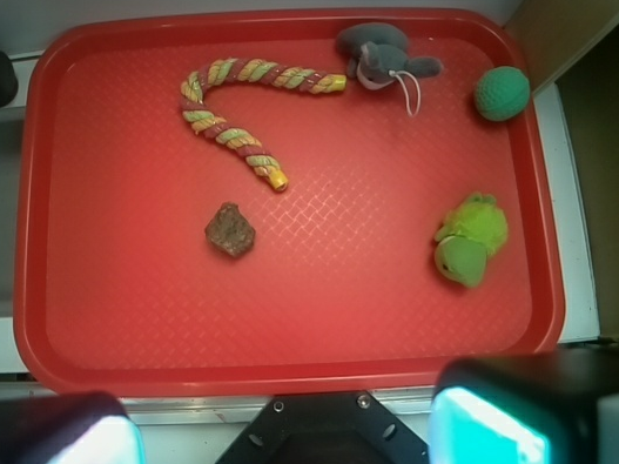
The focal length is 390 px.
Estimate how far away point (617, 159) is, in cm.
26.7
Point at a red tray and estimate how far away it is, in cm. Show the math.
Location: (143, 324)
Endpoints: (18, 212), (547, 191)
Size in pixels = √((547 − 18)² + (212 − 191)²) = 529 px
Real size ≈ 40.8 cm
Distance from the camera = focal length × real size / size in pixels = 390 × 40.8 / 529 = 30.1 cm
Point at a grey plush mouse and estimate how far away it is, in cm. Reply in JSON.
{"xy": [385, 56], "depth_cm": 27.4}
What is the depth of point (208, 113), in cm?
29.4
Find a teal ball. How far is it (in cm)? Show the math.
Location: (502, 92)
Endpoints: (473, 93), (530, 93)
Size in pixels = 530 − 473 = 57 px
Real size ≈ 4.2 cm
Distance from the camera = focal length × real size / size in pixels = 390 × 4.2 / 57 = 28.7 cm
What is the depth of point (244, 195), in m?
0.300
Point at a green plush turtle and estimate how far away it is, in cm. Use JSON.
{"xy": [471, 237], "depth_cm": 27.2}
